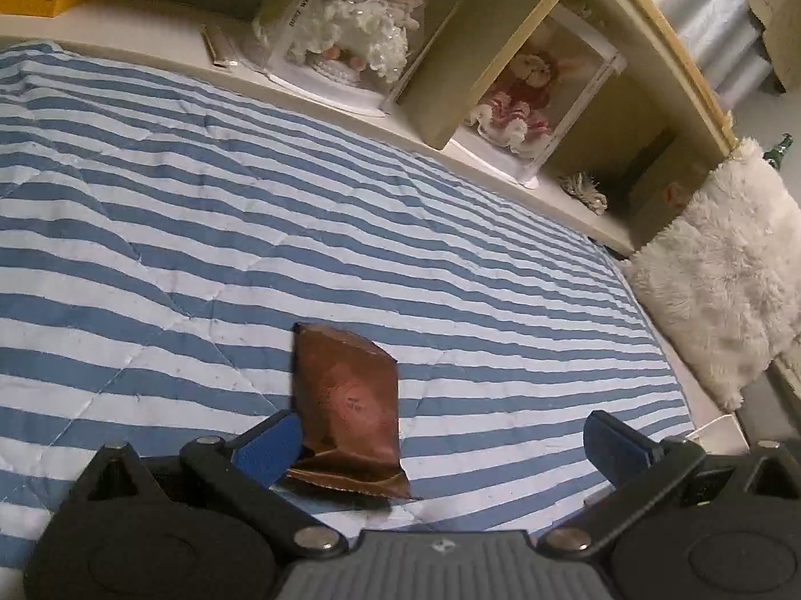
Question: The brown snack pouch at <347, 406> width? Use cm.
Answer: That'd be about 4.3 cm.

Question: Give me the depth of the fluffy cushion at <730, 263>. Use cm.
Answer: Close to 55.9 cm.

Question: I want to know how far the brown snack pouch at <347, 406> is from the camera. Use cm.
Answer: Depth: 15.6 cm.

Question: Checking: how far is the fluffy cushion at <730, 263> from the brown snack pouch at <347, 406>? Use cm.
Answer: About 64.5 cm, straight-line.

